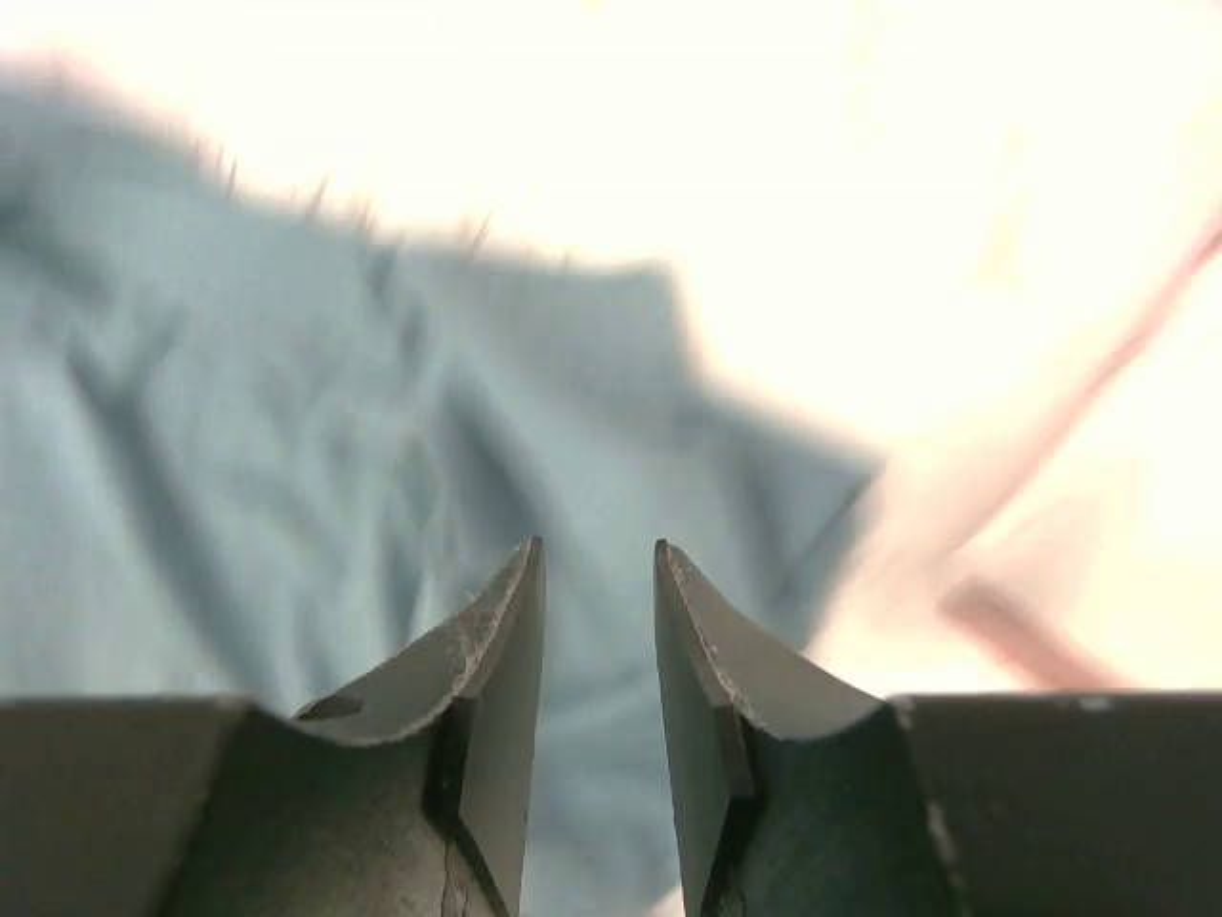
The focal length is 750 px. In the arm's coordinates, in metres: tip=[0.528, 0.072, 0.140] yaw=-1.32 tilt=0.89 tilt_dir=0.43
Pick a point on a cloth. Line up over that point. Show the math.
Cloth: at (287, 428)
Where the gripper would land: (675, 517)
Error right in the picture ≈ -0.165 m
Error up in the picture ≈ 0.035 m
Picture right, in the arm's axes = (cos(yaw), sin(yaw)) = (cos(-1.32), sin(-1.32)) = (0.248, -0.969)
Picture up, in the arm's axes = (-sin(yaw), cos(yaw)) = (0.969, 0.248)
Move = error right × picture right + error up × picture up = -0.165 × (0.248, -0.969) + 0.035 × (0.969, 0.248) = (-0.007, 0.169) m
New position = tip + move = (0.528, 0.072) + (-0.007, 0.169) = (0.521, 0.241) m
Distance to move = √((-0.007)² + 0.169²) = 0.169 m
Lined up already (within 0.02 m)? 0.169 ≥ 0.02, so no
